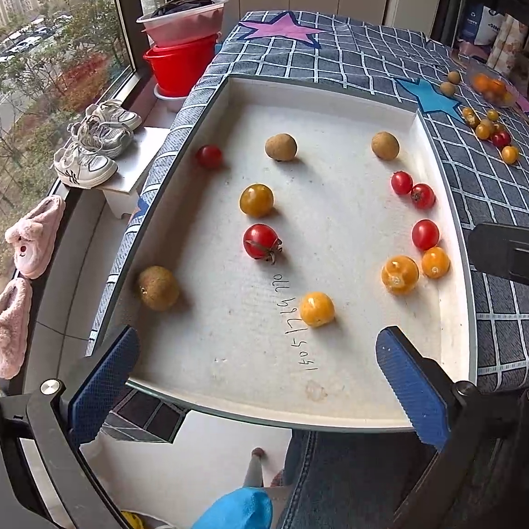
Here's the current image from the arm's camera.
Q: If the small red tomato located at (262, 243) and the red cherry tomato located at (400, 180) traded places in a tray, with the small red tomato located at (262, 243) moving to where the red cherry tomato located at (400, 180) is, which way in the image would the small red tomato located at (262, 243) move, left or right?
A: right
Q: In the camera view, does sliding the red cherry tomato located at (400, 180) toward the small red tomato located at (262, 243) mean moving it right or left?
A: left
